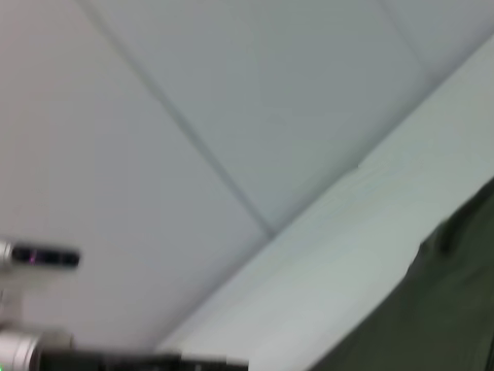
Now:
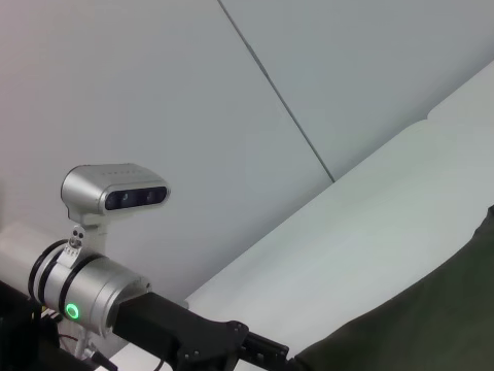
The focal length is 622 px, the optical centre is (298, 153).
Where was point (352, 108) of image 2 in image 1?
[285, 163]
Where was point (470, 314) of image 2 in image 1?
[410, 349]
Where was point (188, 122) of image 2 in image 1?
[119, 190]
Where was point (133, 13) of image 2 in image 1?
[55, 86]
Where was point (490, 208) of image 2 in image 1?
[422, 244]
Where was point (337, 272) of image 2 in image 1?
[280, 326]
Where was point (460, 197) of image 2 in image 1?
[393, 237]
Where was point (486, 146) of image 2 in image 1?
[414, 187]
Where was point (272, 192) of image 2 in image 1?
[211, 254]
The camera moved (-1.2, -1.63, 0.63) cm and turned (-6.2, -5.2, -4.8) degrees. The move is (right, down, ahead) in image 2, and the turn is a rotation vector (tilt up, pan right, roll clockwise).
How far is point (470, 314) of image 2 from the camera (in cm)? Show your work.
In image 1: (410, 349)
Lens distortion: small
With the camera's turn undone = (410, 349) rotated by (6.2, 5.2, 4.8) degrees = (451, 291)
Shift in y = 291 - 314 = -23 px
Pixels from centre = 291 - 153 = 138 px
Depth = (focal length * move down - pixels from centre * move ahead) / shift = (622 * (-1.63) - 138 * 0.63) / (-23) = (-1013.86 - 86.94) / (-23) = -1100.8 / (-23) = 47.9 cm
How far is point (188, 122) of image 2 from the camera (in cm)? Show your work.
In image 1: (119, 190)
Lens distortion: small
With the camera's turn undone = (119, 190) rotated by (6.2, 5.2, 4.8) degrees = (179, 110)
Shift in y = 110 - 122 = -12 px
Pixels from centre = 110 - 153 = -43 px
Depth = (focal length * move down - pixels from centre * move ahead) / shift = (622 * (-1.63) - (-43) * 0.63) / (-12) = (-1013.86 - (-27.09)) / (-12) = -986.77 / (-12) = 82.2 cm
